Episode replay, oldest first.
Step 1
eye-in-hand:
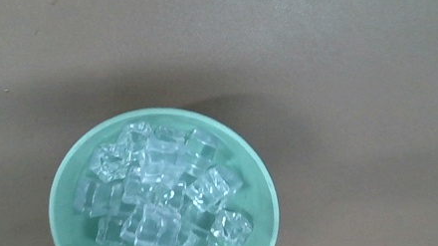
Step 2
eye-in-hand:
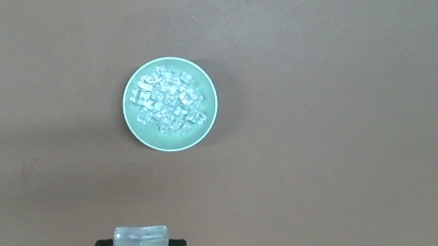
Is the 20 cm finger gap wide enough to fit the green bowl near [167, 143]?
Yes
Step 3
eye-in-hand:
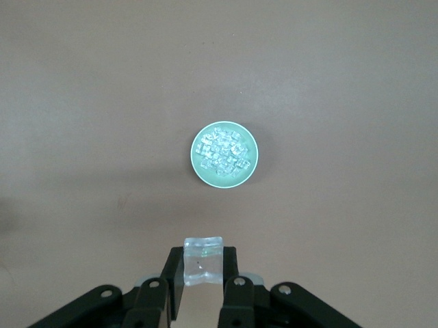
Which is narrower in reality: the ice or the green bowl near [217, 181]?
The ice
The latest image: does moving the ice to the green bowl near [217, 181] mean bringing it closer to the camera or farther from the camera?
Farther
